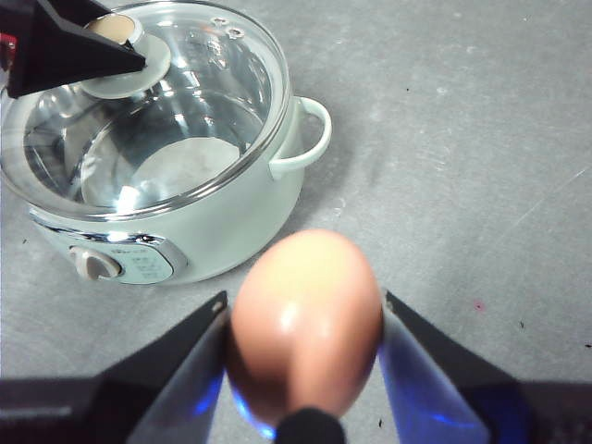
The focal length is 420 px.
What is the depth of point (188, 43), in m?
0.398
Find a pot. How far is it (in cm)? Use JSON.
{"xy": [214, 223], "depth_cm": 31.5}
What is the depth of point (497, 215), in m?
0.421
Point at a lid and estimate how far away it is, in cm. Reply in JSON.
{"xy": [195, 103], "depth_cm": 44.3}
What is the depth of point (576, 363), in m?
0.346
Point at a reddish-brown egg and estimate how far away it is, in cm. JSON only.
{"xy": [305, 315], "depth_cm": 9.9}
